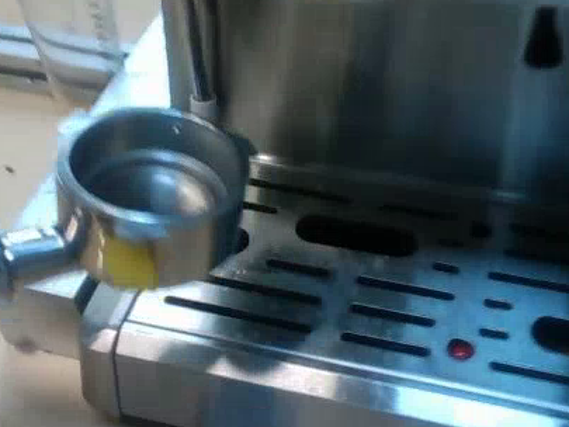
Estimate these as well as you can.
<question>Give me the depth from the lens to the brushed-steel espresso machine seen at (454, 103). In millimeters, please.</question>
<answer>approximately 377 mm</answer>
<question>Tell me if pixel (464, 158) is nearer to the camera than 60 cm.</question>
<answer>yes</answer>
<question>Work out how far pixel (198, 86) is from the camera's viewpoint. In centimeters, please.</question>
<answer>approximately 40.6 cm</answer>
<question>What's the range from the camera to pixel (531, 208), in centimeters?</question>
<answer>approximately 39.5 cm</answer>
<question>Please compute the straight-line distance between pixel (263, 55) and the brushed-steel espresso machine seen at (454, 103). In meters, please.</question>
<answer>approximately 0.088 m</answer>
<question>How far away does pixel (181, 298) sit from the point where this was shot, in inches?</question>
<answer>approximately 14.5 in</answer>
